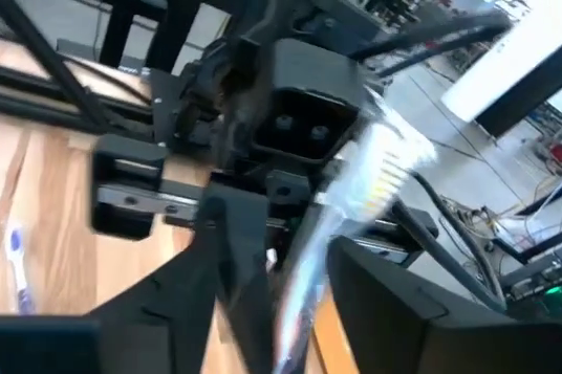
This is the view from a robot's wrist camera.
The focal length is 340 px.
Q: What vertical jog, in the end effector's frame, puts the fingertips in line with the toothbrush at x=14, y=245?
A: 0.11 m down
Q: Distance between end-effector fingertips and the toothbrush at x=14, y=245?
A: approximately 0.32 m
